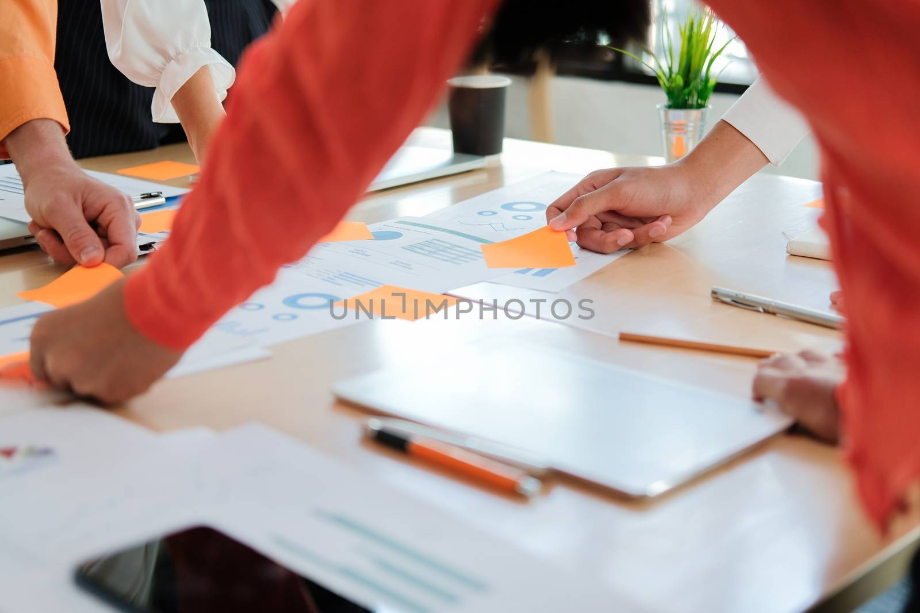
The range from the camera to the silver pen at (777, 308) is 46.8 inches.
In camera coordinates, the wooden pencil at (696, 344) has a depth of 44.2 inches.
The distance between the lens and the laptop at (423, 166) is 70.4 inches.
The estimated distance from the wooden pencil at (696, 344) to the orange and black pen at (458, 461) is 10.9 inches.
